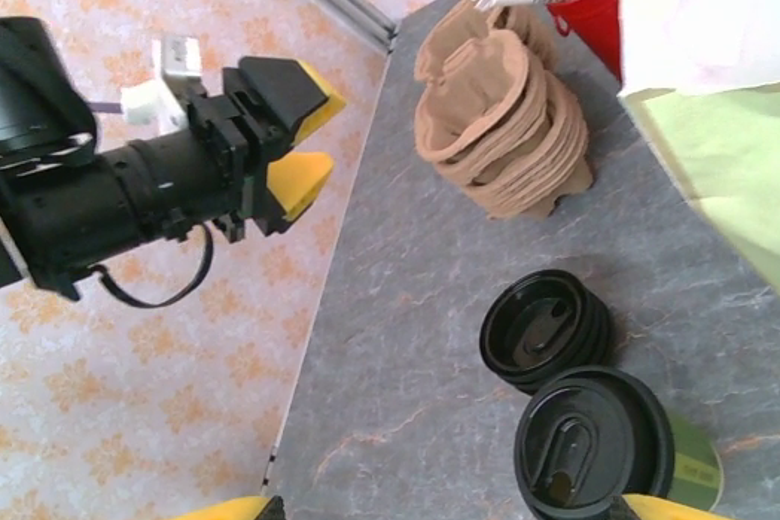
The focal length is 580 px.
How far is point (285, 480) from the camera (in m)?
0.679
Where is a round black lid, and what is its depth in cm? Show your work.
Location: (594, 437)
Edges: (525, 498), (657, 401)
Apparent span = sqrt((657 - 525)^2 + (498 - 401)^2) = 164 px
Real span ≈ 8.1 cm
Depth = focal length * real span / apparent span = 580 * 8.1 / 164 = 28.6 cm
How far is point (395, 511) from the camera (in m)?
0.535
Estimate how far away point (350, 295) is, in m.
0.705
